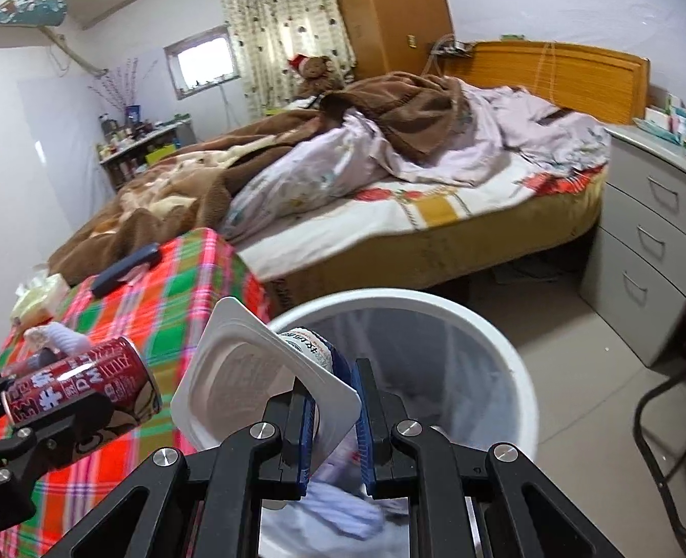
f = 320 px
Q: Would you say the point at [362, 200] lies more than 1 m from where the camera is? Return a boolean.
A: False
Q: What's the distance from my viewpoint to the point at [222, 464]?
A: 6.1 cm.
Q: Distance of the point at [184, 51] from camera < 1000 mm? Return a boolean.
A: False
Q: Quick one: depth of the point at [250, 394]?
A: 10.9 cm.
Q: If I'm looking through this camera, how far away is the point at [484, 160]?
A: 74.6 cm.
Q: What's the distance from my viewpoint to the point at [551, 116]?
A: 82.5 cm.
